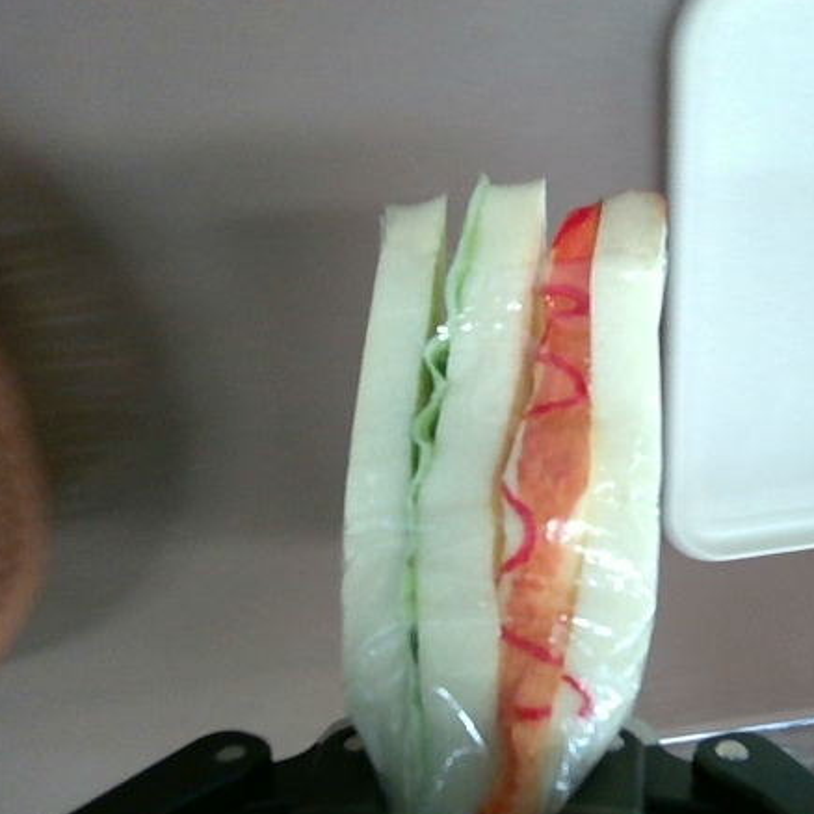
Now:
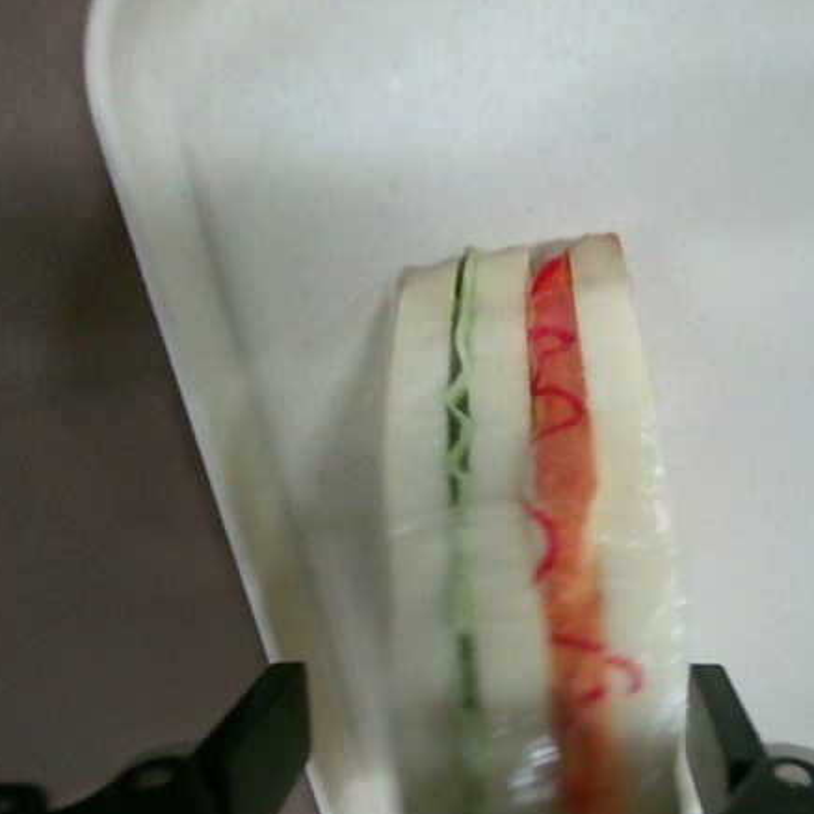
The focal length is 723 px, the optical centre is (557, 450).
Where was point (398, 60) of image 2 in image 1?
[805, 24]
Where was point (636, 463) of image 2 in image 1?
moved
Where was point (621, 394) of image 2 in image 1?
moved
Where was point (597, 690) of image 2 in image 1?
moved
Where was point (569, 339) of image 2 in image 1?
moved
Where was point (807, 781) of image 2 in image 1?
on the gripper
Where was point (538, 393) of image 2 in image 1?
moved
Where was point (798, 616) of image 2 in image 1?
out of view
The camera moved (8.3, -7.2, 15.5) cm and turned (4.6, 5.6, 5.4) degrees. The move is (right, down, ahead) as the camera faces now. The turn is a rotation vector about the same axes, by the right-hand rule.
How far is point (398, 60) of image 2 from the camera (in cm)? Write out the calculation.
In image 1: (805, 24)
Lens distortion: small
Without the rotation = (805, 24) rotated by (-4.6, -5.6, -5.4) degrees = (684, 92)
Parallax in x = 684 − 398 = 286 px
Pixels from centre = 684 − 557 = 127 px
Depth = (focal length × move right − pixels from centre × move ahead) / parallax = (723 × 8.3 − 127 × 15.5) / 286 = (6000.9 − 1968.5) / 286 = 4032.4 / 286 = 14.1 cm
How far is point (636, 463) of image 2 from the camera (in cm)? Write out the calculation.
In image 1: it moved, so can't triangulate
Depth ≈ 12.4 cm
